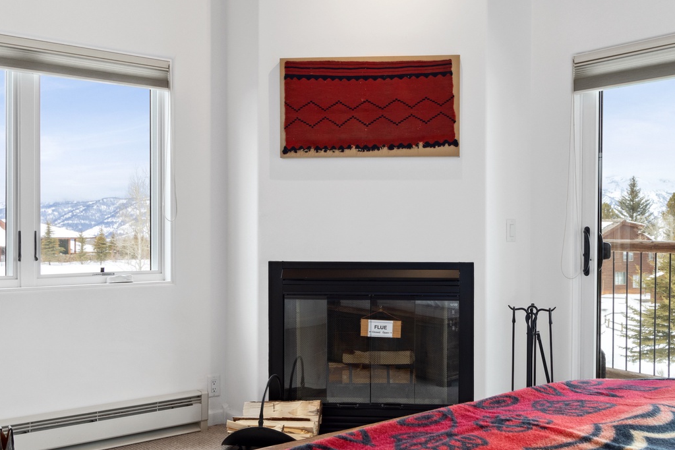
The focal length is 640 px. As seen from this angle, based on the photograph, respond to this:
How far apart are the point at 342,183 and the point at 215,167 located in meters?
0.80

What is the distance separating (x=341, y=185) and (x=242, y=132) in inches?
25.0

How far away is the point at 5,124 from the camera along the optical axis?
315 cm

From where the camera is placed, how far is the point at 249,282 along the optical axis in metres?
3.36

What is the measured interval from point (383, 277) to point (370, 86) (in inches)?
37.3

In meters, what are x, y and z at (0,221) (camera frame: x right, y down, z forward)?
(-1.61, -0.02, 3.15)

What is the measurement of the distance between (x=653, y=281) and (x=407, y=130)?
145 centimetres

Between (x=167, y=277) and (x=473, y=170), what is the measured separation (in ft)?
5.67

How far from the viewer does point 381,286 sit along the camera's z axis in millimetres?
3162

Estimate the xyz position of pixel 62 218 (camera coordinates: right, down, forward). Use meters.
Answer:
(-1.37, -0.03, 3.30)

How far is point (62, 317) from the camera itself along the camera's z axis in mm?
3152

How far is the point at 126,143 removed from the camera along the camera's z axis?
347 cm

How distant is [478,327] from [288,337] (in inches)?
37.5

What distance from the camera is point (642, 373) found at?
322cm

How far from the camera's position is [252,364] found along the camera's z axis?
11.0ft

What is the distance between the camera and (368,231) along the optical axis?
10.5 feet

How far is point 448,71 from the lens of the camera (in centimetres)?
314

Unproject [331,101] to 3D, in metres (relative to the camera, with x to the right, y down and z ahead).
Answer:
(-0.02, -0.61, 3.19)
